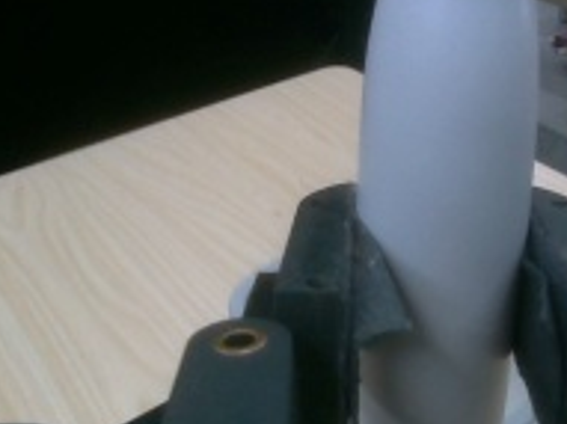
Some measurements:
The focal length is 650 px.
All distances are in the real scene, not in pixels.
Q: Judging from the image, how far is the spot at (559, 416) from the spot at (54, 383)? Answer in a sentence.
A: The segment joining the spot at (559, 416) and the spot at (54, 383) has a length of 340mm.
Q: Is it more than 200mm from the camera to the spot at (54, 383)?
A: yes
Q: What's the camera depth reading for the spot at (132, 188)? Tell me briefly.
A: From the lens, the spot at (132, 188) is about 513mm away.
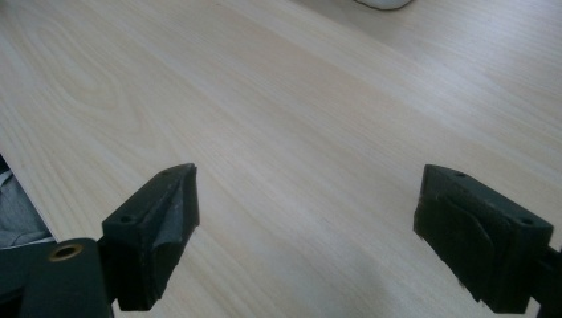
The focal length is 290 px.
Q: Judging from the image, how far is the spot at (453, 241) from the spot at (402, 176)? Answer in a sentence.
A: The segment joining the spot at (453, 241) and the spot at (402, 176) has a length of 81mm.
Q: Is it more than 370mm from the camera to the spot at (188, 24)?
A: no
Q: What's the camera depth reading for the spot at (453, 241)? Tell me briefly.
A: From the lens, the spot at (453, 241) is about 79mm away.
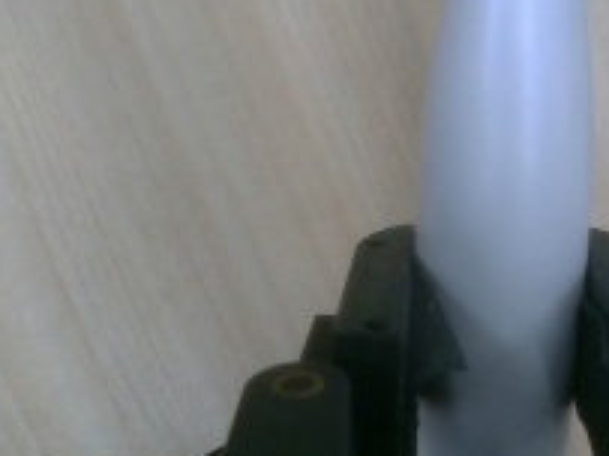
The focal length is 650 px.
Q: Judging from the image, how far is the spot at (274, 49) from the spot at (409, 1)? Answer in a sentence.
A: The segment joining the spot at (274, 49) and the spot at (409, 1) has a length of 31mm.
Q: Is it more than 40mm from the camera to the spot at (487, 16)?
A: yes
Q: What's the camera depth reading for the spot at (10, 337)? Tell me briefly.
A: From the lens, the spot at (10, 337) is about 161mm away.
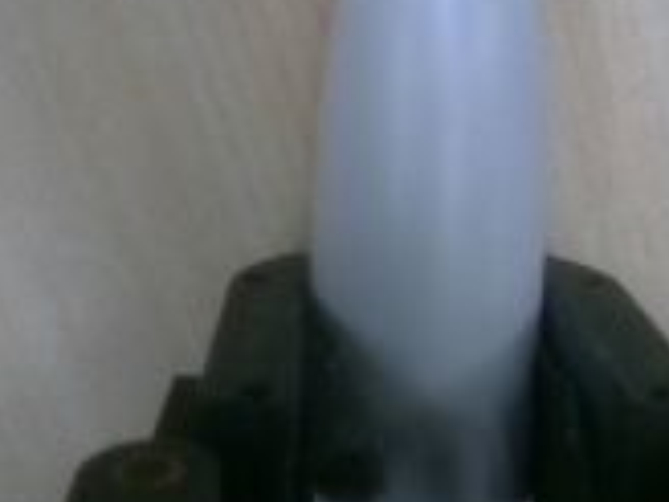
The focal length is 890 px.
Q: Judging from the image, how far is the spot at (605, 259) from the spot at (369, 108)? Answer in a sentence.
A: The segment joining the spot at (605, 259) and the spot at (369, 108) has a length of 47mm.
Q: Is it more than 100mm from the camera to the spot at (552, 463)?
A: no
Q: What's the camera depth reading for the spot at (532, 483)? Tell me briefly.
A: From the lens, the spot at (532, 483) is about 92mm away.
